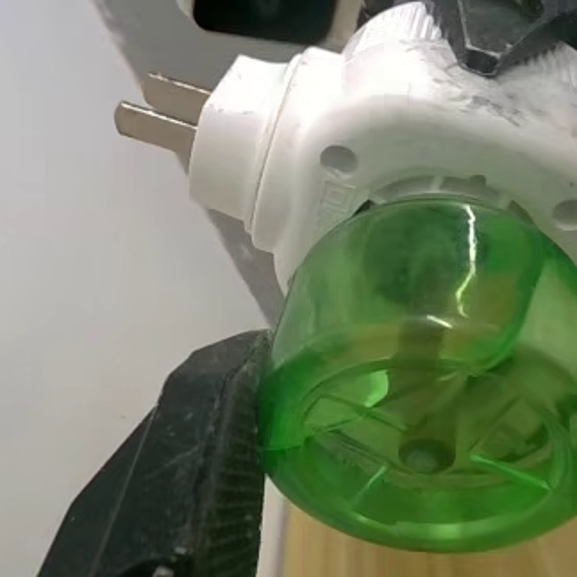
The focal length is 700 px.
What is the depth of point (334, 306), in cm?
8.3
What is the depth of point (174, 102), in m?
0.136
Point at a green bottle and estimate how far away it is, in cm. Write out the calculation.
Location: (434, 418)
Edges: (396, 203), (457, 551)
Span in pixels = sqrt((457 - 396)**2 + (551 - 203)**2) = 353 px
True span ~ 4.5 cm
Distance = focal length * true span / span in pixels = 700 * 4.5 / 353 = 8.9 cm
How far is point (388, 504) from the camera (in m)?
0.089
